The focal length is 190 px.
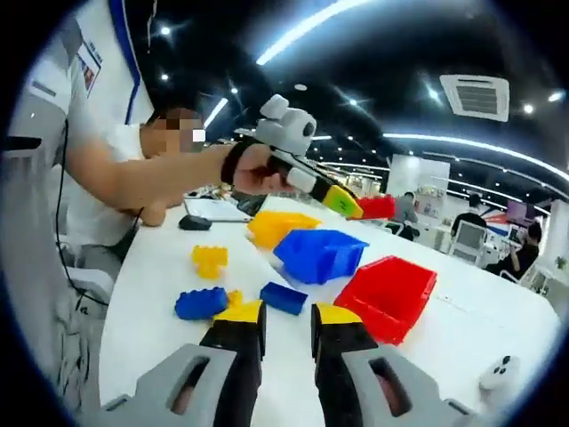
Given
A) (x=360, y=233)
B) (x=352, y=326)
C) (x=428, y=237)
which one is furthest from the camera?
(x=428, y=237)

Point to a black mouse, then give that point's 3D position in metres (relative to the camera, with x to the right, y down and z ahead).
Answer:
(195, 223), at (-0.266, 0.024, 0.488)

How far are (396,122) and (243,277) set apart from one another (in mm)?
4109

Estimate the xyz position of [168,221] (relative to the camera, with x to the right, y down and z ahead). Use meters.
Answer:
(-0.383, 0.018, 0.511)

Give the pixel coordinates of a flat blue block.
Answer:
(284, 298)

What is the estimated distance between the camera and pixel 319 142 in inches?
201.12

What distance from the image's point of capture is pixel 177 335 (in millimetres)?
150

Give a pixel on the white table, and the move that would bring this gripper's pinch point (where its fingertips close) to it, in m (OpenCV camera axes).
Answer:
[151,266], offset (-0.256, 0.036, 0.133)

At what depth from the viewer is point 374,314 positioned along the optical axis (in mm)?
197

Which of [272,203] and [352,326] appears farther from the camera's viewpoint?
[272,203]

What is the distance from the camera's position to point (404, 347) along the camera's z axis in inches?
6.83

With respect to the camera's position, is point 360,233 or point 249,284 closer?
point 249,284

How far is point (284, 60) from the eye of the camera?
2125 millimetres

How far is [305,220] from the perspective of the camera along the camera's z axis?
0.586 metres

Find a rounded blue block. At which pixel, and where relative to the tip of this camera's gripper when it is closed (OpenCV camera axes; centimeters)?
[199, 304], offset (-11.4, 4.8, 5.4)

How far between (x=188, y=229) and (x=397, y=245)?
2.736ft

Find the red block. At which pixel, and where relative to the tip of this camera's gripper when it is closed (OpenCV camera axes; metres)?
(377,208), offset (0.095, -0.063, 0.079)

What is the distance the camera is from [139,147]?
18.06 inches

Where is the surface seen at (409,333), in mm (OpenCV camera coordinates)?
(187, 182, 202)

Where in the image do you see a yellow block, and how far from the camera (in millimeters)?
(209,260), 290 millimeters

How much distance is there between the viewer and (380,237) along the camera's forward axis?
85.7 centimetres

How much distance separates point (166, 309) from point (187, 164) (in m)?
0.215

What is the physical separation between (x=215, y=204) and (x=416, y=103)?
332.2 cm
